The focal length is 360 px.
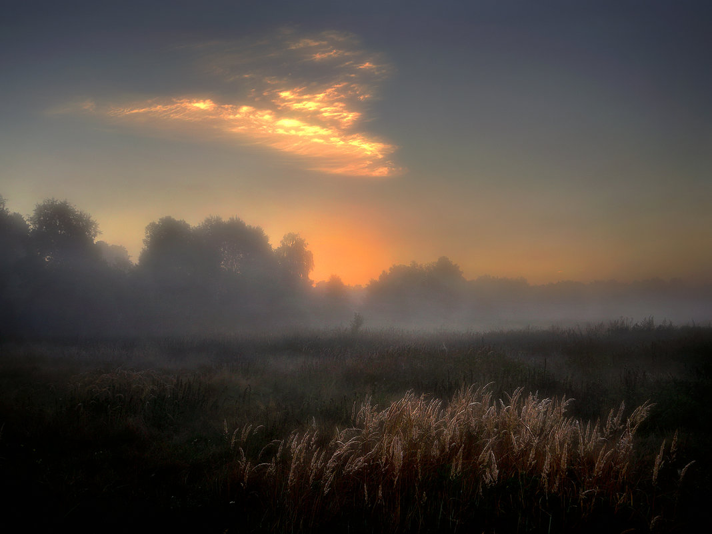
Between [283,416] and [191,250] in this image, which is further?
[191,250]

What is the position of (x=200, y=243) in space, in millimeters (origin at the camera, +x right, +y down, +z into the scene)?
(-14919, -2300, 34062)

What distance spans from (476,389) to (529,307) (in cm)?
5788

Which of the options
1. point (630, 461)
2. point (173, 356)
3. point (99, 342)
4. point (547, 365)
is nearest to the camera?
point (630, 461)

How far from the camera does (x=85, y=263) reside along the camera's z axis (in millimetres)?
26219

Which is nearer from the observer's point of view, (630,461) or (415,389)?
(630,461)

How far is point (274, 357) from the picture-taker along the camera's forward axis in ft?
43.6

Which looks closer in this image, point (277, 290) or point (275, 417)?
point (275, 417)

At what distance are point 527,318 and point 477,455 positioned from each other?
5826 centimetres

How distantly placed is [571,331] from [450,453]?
1637cm

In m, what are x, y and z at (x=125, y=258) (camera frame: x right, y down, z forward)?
(-21.45, -0.80, 33.00)

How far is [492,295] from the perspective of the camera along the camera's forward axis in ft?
194

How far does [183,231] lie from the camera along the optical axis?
32969mm

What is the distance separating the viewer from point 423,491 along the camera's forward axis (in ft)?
11.1

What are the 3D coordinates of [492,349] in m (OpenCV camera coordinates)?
(4.80, 2.89, 12.51)

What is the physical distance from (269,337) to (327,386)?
11.0 m

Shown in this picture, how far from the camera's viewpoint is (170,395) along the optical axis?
7516 millimetres

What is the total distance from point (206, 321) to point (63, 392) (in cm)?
2500

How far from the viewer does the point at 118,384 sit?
7.91 meters

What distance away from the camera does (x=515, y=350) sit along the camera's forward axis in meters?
13.1

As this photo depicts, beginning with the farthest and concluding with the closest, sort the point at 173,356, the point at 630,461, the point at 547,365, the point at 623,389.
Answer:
the point at 173,356 > the point at 547,365 > the point at 623,389 > the point at 630,461

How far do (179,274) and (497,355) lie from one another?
2897cm

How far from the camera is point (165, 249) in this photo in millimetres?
31938
